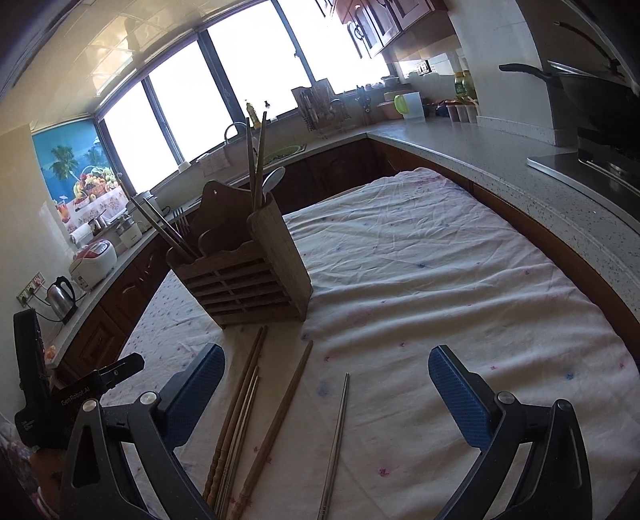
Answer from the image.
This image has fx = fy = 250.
> Compare the depth of the cloth-covered counter at pixel (440, 280) and pixel (318, 88); which is closer to the camera?
The cloth-covered counter at pixel (440, 280)
> Depth check: which is nearer the camera, pixel (497, 276) or pixel (485, 130)?
Pixel (497, 276)
> Depth check: which is nearer the camera, pixel (386, 200) or pixel (249, 388)?
Pixel (249, 388)
> Which has the larger depth value, pixel (197, 149) or the wooden holder at pixel (248, 276)?
Pixel (197, 149)
